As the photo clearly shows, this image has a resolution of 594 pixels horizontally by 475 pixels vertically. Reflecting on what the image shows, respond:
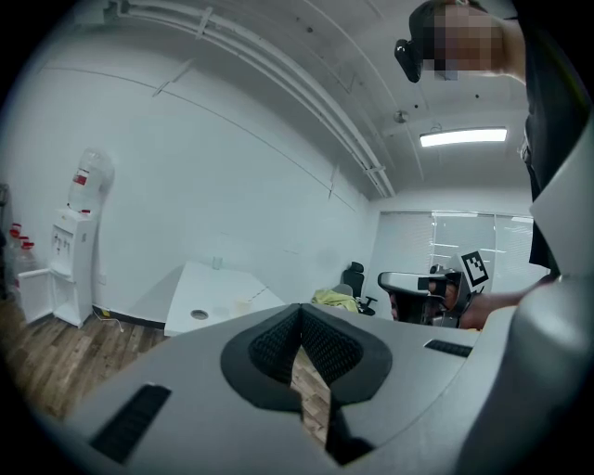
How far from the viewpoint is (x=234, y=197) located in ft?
3.948

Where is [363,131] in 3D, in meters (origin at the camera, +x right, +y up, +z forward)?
(1.206, 1.942, 2.068)

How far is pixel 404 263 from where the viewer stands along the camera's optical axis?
2149 millimetres

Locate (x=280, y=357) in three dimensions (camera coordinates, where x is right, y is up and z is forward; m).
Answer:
(-0.011, -0.083, 0.078)

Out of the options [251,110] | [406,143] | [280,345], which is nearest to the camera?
[280,345]

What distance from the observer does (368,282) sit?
8.200 feet

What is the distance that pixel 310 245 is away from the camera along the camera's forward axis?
6.107 ft

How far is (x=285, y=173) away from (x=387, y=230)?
2.266 metres

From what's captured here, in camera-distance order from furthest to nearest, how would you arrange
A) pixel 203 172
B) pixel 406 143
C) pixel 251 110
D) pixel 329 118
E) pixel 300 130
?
pixel 406 143, pixel 300 130, pixel 329 118, pixel 251 110, pixel 203 172

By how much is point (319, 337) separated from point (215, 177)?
1.367m

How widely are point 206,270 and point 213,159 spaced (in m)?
0.946

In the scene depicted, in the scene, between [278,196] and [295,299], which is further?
[295,299]

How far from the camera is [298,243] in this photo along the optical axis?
5.675 ft

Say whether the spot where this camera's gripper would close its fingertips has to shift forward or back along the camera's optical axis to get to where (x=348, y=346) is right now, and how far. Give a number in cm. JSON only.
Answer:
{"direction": "back", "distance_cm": 4.9}

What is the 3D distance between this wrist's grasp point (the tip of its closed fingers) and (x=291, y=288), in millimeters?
1737

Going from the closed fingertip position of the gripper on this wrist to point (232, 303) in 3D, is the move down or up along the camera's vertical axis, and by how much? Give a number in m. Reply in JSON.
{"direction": "down", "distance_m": 0.265}

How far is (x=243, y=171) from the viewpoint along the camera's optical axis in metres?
1.224

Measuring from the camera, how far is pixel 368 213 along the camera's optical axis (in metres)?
2.866

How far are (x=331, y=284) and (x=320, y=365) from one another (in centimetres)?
238.2

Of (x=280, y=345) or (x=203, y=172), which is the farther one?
(x=203, y=172)

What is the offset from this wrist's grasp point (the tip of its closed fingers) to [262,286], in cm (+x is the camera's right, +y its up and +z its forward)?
(-28.0, -32.8, 92.1)

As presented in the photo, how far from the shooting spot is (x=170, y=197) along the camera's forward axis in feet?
2.821

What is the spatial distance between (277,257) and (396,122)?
2930mm

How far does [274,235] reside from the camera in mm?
1506

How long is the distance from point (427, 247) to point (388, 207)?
3.651 ft

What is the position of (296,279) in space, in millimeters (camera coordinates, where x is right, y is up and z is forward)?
(-13, -554, 1766)

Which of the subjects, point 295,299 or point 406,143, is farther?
point 406,143
